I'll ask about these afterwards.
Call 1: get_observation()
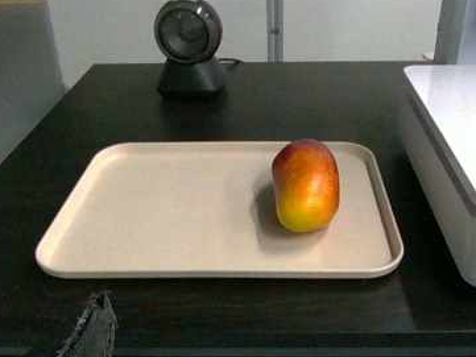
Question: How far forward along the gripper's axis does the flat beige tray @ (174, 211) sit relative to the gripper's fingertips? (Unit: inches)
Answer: About 13.4 in.

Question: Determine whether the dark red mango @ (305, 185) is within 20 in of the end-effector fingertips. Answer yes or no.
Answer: Yes.

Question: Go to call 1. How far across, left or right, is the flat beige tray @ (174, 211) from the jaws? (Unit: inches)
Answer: Left 4.0 in.

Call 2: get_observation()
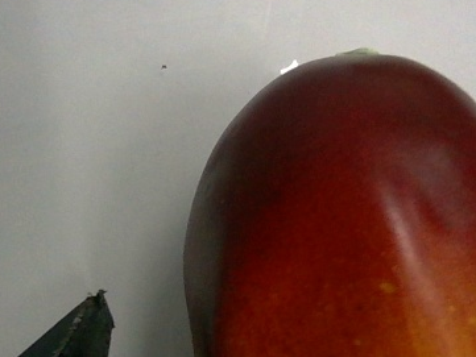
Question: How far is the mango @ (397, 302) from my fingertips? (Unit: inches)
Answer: About 1.5 in.

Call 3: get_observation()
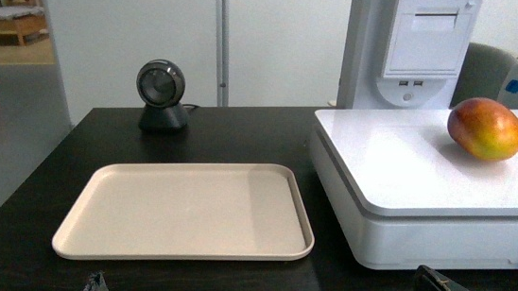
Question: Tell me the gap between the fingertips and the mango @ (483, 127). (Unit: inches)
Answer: About 16.7 in.

